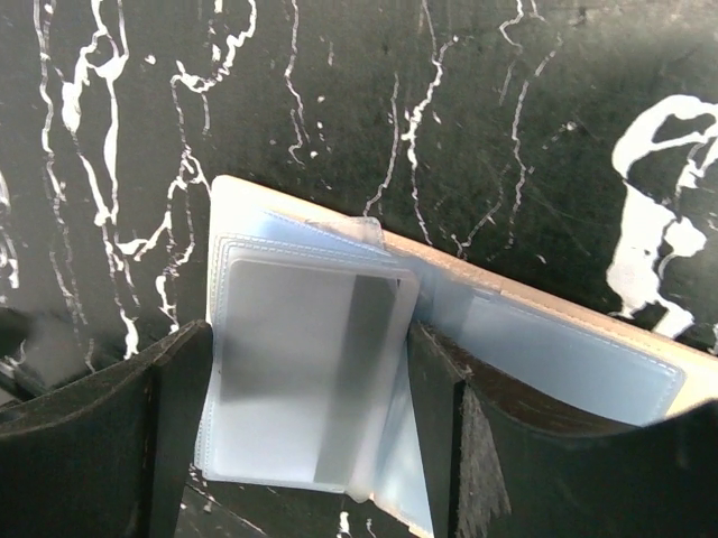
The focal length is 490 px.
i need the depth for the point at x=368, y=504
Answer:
roughly 0.191 meters
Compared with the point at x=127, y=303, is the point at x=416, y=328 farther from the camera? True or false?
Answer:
false
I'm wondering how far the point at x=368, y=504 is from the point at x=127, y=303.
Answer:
roughly 0.144 meters
